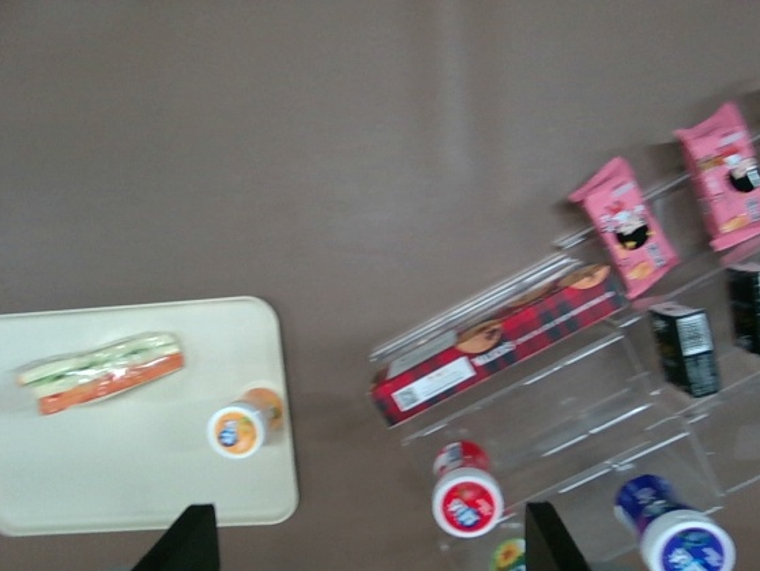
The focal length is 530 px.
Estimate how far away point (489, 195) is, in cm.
55.4
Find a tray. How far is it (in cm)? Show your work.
Location: (48, 479)
Edges: (121, 305), (138, 530)
Span in the image = √((138 - 121)² + (530 - 305)²) = 226 px
Physical span ≈ 27.0 cm
Distance from the camera = focal length · physical span / span in the image = 530 · 27.0 / 226 = 63.3 cm
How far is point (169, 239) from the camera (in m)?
0.574
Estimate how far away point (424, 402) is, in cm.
47.4
